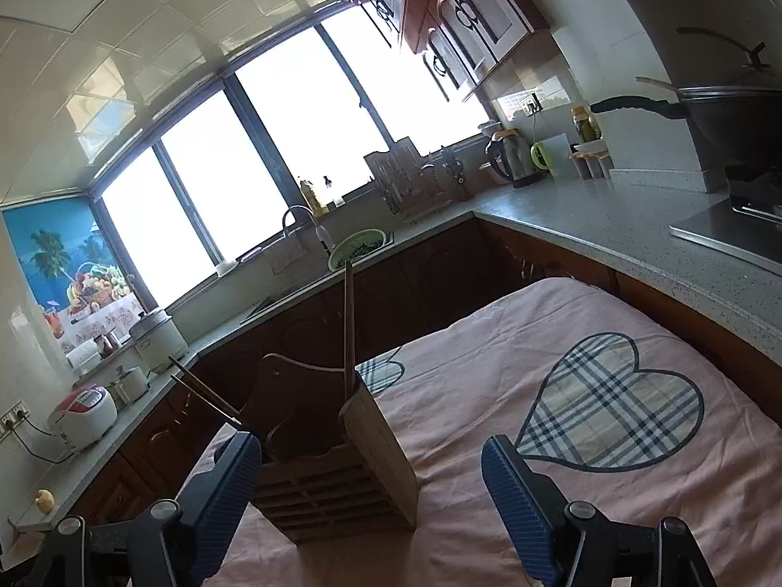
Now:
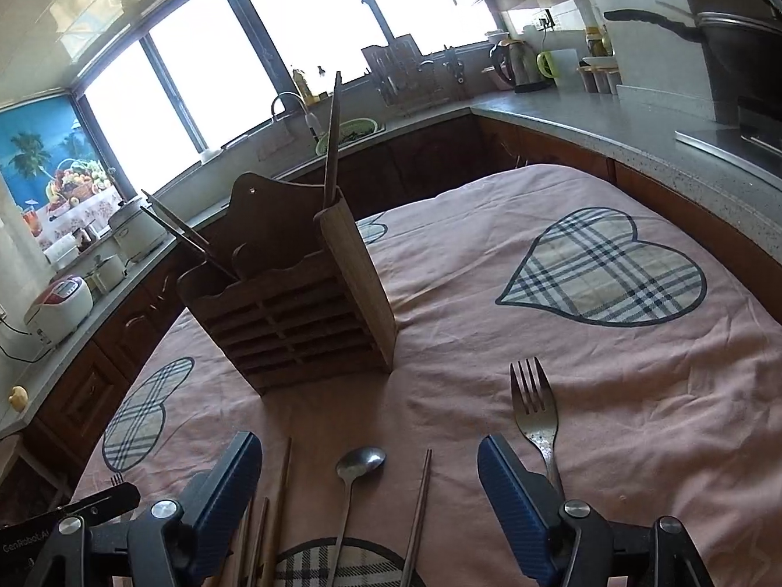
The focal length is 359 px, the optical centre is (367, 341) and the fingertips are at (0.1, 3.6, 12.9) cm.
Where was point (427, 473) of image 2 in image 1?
out of view
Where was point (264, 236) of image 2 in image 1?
[291, 415]
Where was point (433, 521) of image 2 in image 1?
out of view
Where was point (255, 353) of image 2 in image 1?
[291, 515]
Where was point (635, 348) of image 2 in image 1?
[633, 493]
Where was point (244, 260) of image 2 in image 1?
[276, 444]
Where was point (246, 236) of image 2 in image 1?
[275, 414]
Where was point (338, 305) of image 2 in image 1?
[364, 483]
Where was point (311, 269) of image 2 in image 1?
[338, 458]
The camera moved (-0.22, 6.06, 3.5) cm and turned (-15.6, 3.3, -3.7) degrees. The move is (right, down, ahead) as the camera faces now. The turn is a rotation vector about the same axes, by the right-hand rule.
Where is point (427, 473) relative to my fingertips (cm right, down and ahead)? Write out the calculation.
In image 1: out of view, so can't triangulate
Estimated depth ≈ 19.7 cm
Right of the camera ≈ 3.5 cm
Down from the camera ≈ 7.7 cm
Offset = (right, down, depth) - fingertips = (3.5, 7.7, 19.7) - (0.1, 3.6, 12.9) = (3.4, 4.1, 6.8) cm
Would the fingertips close on that exact spot? no
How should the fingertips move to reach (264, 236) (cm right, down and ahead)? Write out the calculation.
In image 1: (291, 415)
Lens distortion: too large to triangulate
Estimated depth ≈ 28.1 cm
Right of the camera ≈ -8.6 cm
Down from the camera ≈ -8.6 cm
Offset = (right, down, depth) - fingertips = (-8.6, -8.6, 28.1) - (0.1, 3.6, 12.9) = (-8.7, -12.2, 15.2) cm
Would the fingertips close on that exact spot? no
